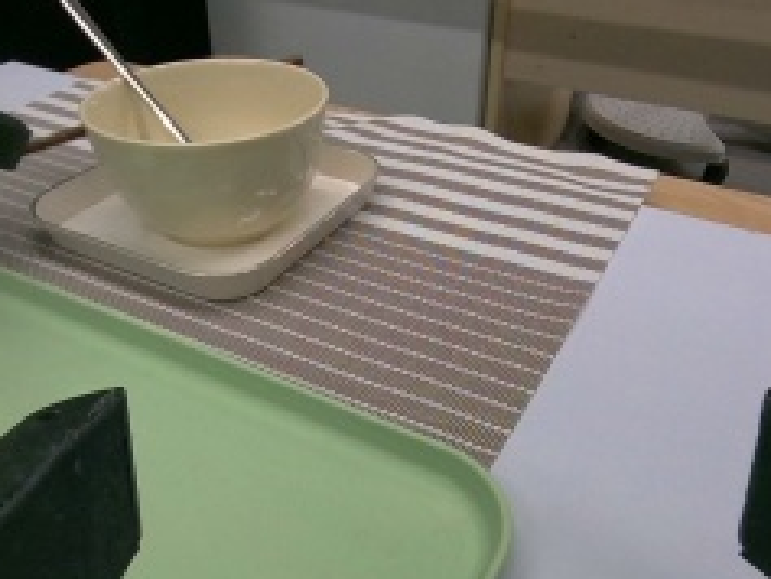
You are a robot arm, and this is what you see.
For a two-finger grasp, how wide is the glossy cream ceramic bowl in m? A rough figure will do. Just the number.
0.10
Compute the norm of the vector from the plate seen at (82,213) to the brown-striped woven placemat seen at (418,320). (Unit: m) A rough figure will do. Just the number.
0.21
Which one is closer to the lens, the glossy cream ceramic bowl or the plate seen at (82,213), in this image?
glossy cream ceramic bowl
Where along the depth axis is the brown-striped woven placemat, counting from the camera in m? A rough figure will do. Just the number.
0.32
